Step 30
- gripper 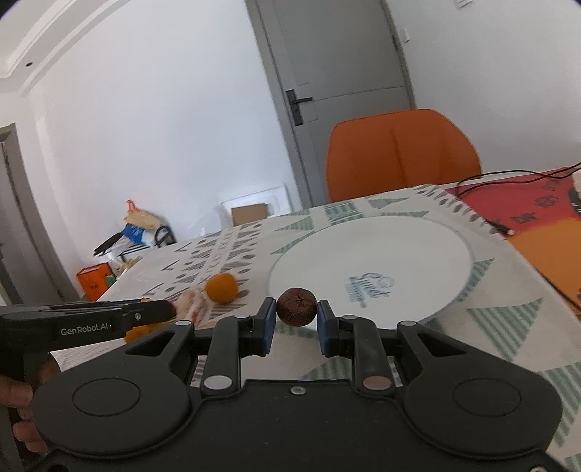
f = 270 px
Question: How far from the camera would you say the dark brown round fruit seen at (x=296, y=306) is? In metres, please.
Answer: roughly 0.13 metres

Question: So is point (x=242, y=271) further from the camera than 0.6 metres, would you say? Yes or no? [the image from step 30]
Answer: no

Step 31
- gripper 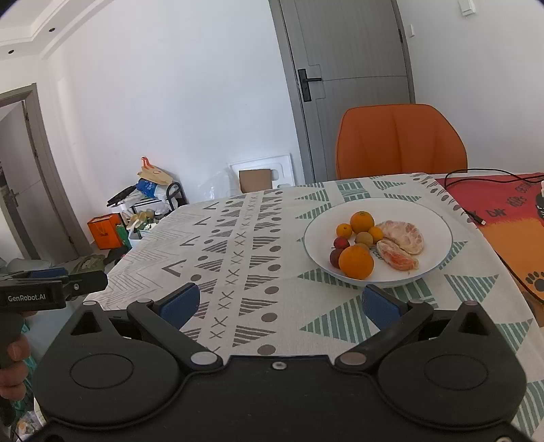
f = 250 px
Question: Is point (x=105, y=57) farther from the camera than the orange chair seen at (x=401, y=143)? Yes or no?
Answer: yes

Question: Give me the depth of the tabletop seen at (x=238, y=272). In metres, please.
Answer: roughly 0.37 metres

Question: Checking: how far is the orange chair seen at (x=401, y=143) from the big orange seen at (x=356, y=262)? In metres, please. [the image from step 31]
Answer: roughly 0.68 metres

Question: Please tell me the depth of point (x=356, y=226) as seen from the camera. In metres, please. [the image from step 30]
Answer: roughly 0.34 metres

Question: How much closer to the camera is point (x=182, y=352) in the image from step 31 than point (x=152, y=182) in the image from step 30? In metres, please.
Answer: 1.69 metres

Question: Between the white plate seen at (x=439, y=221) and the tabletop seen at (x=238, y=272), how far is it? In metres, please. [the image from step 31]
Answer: roughly 0.30 metres

